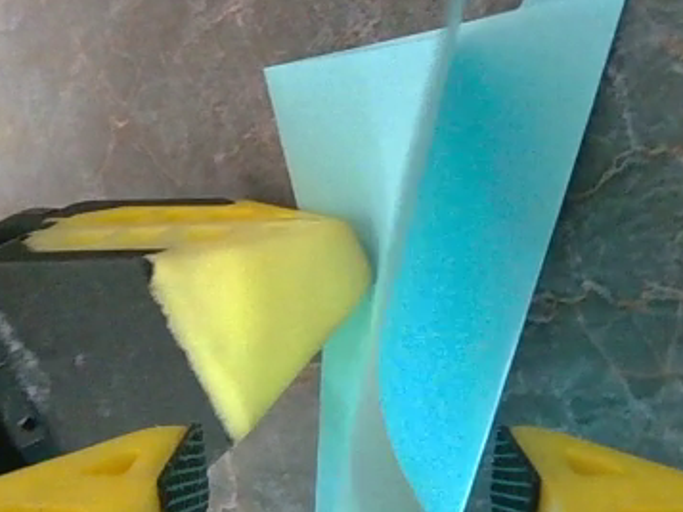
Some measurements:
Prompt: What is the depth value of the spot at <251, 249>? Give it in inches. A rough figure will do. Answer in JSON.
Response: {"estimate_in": 5}

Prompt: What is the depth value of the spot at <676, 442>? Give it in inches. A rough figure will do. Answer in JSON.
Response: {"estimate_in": 4}

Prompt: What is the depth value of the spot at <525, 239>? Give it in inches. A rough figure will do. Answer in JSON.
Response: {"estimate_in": 5}

